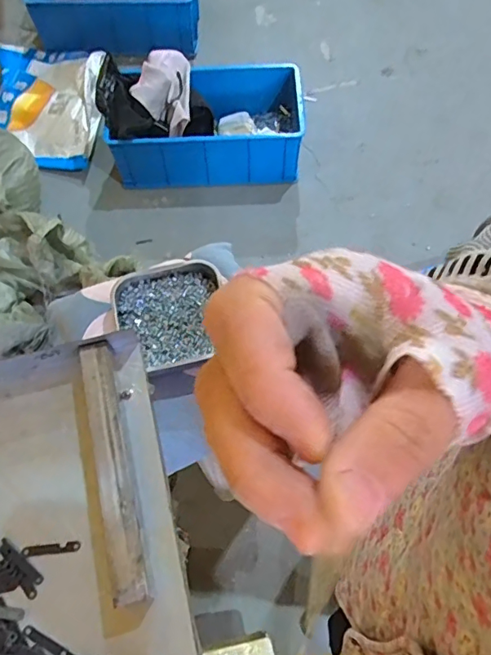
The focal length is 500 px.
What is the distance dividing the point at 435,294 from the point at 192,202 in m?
1.524

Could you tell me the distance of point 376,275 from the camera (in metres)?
0.149

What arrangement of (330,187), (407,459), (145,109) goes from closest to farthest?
1. (407,459)
2. (145,109)
3. (330,187)

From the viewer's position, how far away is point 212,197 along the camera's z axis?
1.617 meters

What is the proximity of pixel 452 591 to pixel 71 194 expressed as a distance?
65.02 inches

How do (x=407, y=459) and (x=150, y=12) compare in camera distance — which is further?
(x=150, y=12)

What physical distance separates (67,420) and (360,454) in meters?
0.436

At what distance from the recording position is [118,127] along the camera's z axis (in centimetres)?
149.1

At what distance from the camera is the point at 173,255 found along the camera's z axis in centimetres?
156.6

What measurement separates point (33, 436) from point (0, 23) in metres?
2.064

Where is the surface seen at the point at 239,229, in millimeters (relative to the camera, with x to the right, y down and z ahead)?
(-20, -317, 1620)

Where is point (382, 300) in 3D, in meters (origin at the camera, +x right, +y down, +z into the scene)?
(0.040, -0.008, 0.147)

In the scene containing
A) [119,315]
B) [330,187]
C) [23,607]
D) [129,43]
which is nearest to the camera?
[23,607]

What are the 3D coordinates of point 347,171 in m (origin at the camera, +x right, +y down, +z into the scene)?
(0.341, -0.525, 1.685)

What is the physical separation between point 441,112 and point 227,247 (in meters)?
1.077

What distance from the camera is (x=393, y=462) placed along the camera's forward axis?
0.396 feet

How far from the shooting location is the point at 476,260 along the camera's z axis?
8.51 inches

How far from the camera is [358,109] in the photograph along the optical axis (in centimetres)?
179.4

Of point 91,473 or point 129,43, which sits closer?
point 91,473

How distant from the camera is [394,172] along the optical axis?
1.617m

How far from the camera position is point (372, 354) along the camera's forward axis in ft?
0.479

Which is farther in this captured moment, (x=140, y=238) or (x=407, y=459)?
(x=140, y=238)

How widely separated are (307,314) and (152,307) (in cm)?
71.0
